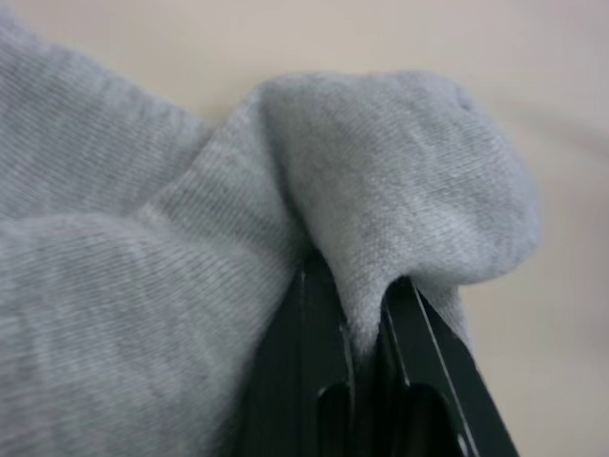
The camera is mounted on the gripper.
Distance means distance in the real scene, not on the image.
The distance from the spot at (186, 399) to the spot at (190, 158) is 0.048 m.
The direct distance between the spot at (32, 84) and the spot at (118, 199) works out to 0.026 m.
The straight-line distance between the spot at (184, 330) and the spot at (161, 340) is 0.004 m.
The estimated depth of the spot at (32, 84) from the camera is 0.072 m.
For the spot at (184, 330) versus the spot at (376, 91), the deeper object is the spot at (376, 91).
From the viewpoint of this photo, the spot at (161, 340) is 0.062 m away.
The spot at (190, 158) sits 0.084 m from the camera.
